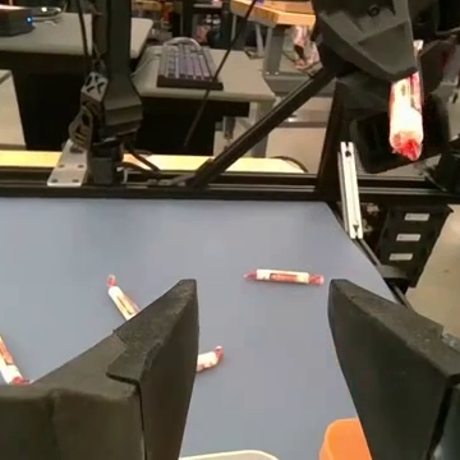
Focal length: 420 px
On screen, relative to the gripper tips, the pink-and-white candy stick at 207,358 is lower.
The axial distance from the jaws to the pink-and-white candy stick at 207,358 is 22.6 centimetres.
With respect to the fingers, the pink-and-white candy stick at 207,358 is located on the left.
